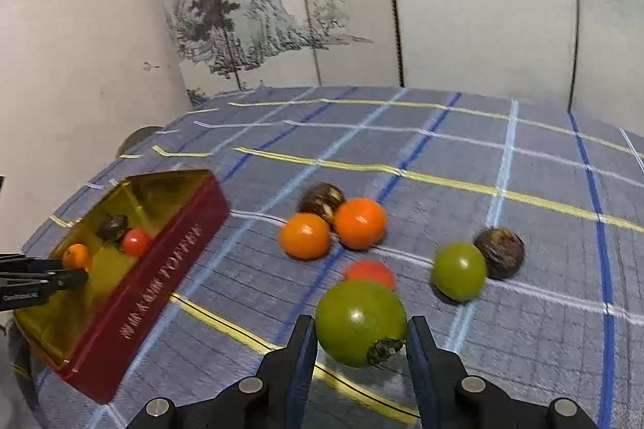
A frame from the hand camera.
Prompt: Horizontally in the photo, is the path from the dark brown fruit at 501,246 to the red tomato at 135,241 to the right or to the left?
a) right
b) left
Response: b)

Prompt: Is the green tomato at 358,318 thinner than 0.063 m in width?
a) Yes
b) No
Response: a)

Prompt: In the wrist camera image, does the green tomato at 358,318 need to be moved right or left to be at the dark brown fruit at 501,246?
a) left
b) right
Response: b)

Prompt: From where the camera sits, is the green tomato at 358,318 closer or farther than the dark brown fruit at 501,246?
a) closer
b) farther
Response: a)

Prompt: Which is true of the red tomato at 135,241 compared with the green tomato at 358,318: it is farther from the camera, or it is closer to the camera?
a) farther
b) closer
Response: a)

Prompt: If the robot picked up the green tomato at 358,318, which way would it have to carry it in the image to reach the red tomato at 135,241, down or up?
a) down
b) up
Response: b)

